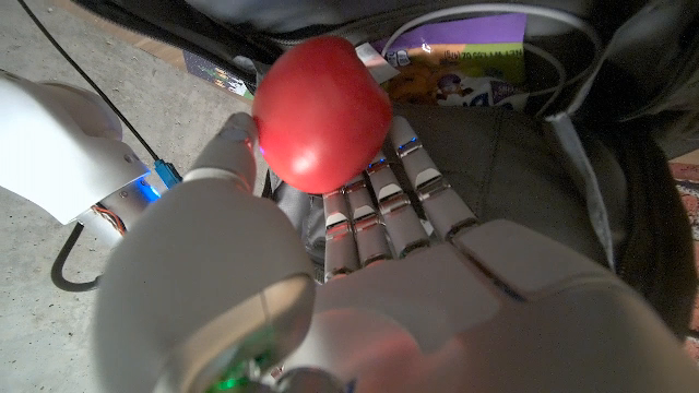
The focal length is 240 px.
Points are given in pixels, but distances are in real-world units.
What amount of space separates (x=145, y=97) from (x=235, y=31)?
0.60 meters

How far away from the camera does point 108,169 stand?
20.0 centimetres

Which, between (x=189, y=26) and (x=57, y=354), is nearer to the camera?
(x=189, y=26)

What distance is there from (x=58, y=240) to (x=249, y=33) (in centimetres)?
73.6

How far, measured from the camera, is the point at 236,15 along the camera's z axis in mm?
209

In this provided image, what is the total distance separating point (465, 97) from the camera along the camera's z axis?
224 mm

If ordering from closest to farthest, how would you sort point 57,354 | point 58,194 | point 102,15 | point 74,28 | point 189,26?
point 102,15 < point 58,194 < point 189,26 < point 74,28 < point 57,354

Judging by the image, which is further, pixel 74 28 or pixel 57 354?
pixel 57 354

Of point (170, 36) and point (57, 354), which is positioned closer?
point (170, 36)

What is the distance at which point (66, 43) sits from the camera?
0.54 m

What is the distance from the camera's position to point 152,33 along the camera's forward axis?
195 millimetres

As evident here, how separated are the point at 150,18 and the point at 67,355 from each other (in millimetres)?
909

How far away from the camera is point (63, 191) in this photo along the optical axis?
0.19 m

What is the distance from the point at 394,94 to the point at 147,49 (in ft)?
2.29

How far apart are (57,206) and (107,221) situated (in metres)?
0.03

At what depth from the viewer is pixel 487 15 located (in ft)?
0.48

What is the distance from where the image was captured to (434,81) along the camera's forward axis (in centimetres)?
22.3

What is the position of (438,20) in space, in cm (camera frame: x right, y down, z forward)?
(6.4, -11.5, 16.6)

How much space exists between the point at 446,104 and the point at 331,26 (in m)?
0.13

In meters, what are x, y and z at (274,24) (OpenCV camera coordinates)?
(-0.062, -0.146, 0.216)

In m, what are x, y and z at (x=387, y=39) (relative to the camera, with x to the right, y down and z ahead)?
(0.034, -0.121, 0.196)

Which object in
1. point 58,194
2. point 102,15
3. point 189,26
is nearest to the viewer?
point 102,15

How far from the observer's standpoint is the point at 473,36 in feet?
0.54
